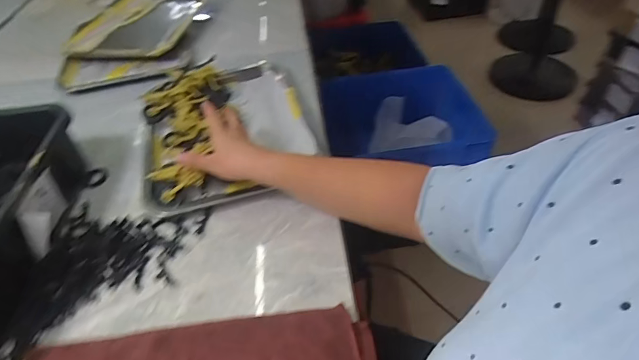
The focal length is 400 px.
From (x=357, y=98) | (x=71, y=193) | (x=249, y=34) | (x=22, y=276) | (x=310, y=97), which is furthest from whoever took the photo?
(x=357, y=98)

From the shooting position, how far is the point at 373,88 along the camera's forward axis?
4.611 ft

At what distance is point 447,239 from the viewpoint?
431 millimetres

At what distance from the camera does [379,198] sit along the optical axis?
1.541 feet

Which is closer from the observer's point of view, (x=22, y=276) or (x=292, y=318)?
(x=292, y=318)

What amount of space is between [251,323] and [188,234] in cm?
16.2

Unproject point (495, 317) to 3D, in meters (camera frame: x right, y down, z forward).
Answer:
(0.127, 0.099, 0.288)

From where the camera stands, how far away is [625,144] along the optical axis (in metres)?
0.26

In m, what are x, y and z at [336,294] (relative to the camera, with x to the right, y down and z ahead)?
(0.019, 0.128, 0.446)

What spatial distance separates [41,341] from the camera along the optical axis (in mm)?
423

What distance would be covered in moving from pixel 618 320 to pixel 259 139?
0.53 metres

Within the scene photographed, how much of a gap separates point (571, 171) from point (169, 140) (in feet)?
1.75

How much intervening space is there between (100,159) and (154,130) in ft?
0.32

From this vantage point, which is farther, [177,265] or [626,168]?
[177,265]

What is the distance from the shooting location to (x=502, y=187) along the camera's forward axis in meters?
0.34

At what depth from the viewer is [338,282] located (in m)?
0.46

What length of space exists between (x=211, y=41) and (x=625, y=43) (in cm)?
144.3

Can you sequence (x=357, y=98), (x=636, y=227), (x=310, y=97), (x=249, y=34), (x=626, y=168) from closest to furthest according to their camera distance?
(x=636, y=227), (x=626, y=168), (x=310, y=97), (x=249, y=34), (x=357, y=98)

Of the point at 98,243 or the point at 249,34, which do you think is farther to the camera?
the point at 249,34

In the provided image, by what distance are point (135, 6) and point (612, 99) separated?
164.5cm

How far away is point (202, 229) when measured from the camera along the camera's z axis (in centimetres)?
52.5

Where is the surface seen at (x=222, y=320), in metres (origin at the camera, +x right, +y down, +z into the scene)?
(-0.103, 0.150, 0.426)

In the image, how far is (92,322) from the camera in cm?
43.6
